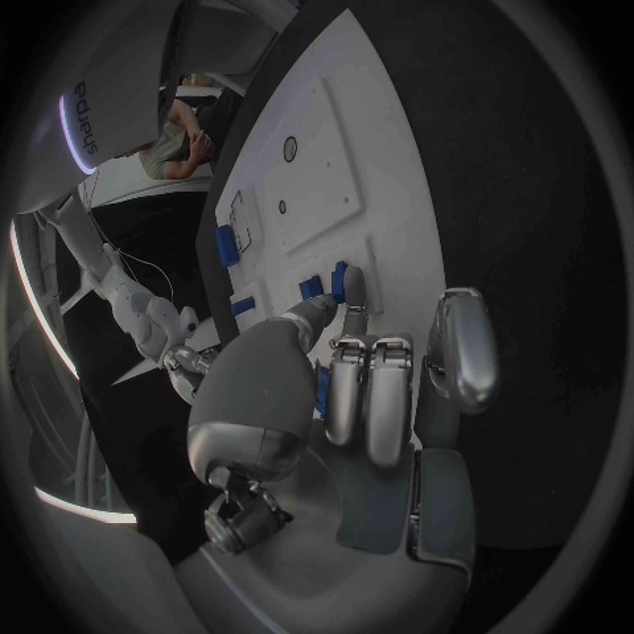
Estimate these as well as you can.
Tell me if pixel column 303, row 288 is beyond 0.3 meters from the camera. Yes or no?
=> no
